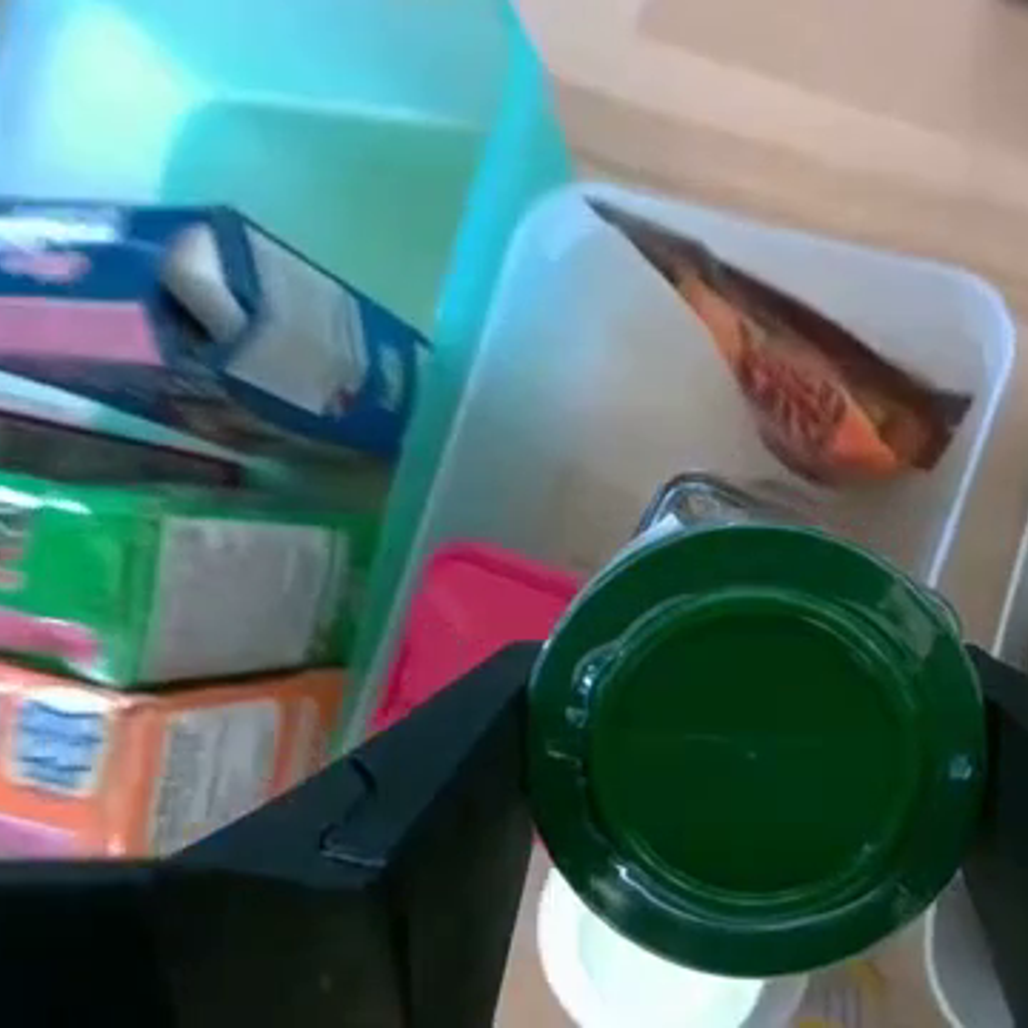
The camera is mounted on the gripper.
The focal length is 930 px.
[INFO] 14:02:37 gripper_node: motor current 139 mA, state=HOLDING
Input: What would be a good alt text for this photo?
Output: A black gripper holds a jar with a dark green lid above plastic bins of packaged goods.
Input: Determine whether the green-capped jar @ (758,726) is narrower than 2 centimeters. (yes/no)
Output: no
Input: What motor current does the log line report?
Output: 139 mA
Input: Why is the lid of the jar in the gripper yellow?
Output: It isn't yellow; it's dark green.
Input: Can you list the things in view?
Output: In view are a black gripper, a green-lidded jar, a turquoise bin with several boxes, a clear bin with a brown and orange packet, a pinkish-red item, and white round containers.
